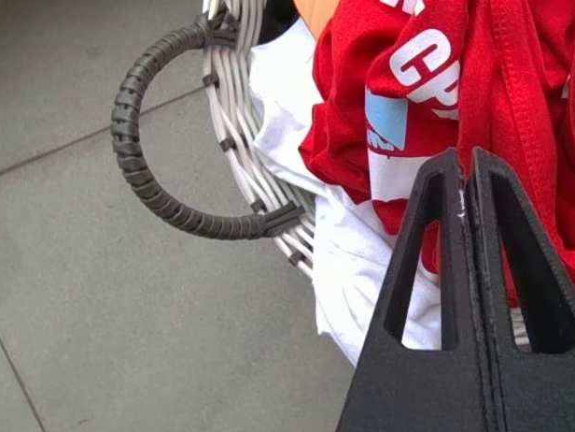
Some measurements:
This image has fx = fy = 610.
What depth would a depth sensor at the camera report for the surface at (x=328, y=347) in cm? Digits only.
=> 73.2
Estimate the camera's range to the surface at (x=82, y=209). (Unit: cm) Digits only.
=> 77.6
Please determine whether the surface at (x=48, y=361) is closer to the camera than the surface at (x=343, y=290).
=> No
What's the depth of the surface at (x=62, y=279) in this frame in cm? Digits only.
=> 79.9
Which is nearer to us in this shot, the surface at (x=58, y=14) or the surface at (x=235, y=24)?
=> surface at (x=235, y=24)
Based on this photo, what's the distance between the surface at (x=328, y=347) and the surface at (x=82, y=209) in cm? Digits only.
=> 33.2
